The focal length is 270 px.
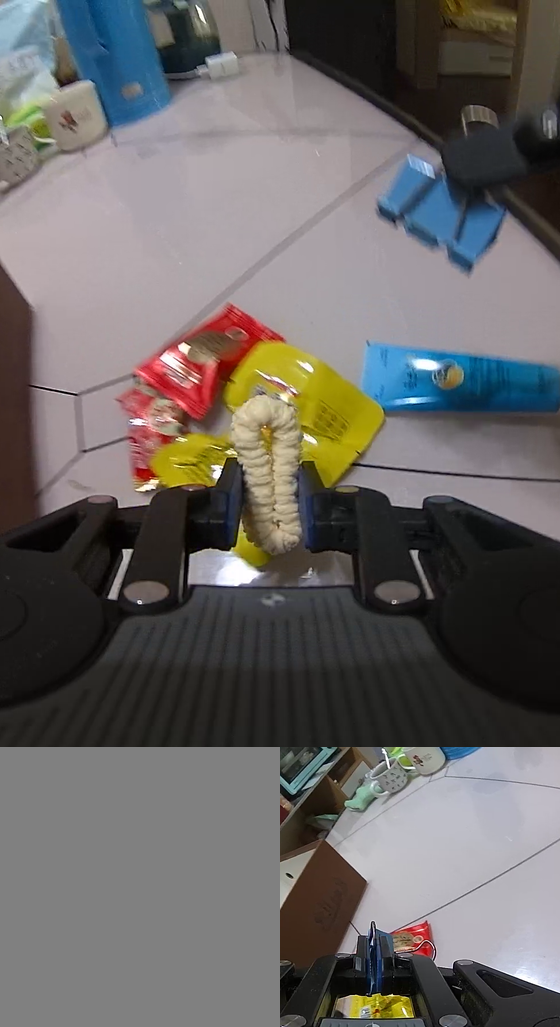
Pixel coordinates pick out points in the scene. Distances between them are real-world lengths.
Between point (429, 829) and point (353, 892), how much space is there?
17.6 cm

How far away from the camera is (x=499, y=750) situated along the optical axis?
0.525 metres

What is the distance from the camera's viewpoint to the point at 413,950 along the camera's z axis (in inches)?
12.79

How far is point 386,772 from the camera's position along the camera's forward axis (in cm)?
61.9

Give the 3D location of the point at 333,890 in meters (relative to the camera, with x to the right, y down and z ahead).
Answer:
(-0.137, 0.006, 0.423)

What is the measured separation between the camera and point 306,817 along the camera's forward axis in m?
1.511

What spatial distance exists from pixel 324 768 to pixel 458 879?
1.208 m

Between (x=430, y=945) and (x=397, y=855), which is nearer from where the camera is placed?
(x=430, y=945)

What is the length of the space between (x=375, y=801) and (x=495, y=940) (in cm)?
55.6

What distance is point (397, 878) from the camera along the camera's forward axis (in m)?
0.452

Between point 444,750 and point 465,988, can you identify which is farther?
point 444,750

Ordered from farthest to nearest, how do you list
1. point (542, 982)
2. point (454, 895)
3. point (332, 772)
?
point (332, 772), point (454, 895), point (542, 982)

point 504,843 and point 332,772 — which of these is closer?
point 504,843

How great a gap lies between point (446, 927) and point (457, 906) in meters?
0.032

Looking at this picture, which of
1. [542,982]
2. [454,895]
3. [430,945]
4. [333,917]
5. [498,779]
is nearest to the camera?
[542,982]

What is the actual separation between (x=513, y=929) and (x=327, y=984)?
25.0 centimetres

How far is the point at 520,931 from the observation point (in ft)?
0.918

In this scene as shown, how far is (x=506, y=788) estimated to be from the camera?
43.7 cm

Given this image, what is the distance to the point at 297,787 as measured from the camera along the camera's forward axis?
1196 mm

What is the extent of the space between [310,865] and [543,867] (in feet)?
1.069

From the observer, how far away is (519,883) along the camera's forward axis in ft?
1.036

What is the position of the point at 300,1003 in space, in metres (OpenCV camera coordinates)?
(-0.030, 0.030, 0.061)

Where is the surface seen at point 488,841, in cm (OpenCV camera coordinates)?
(10.1, -6.5, 38.9)
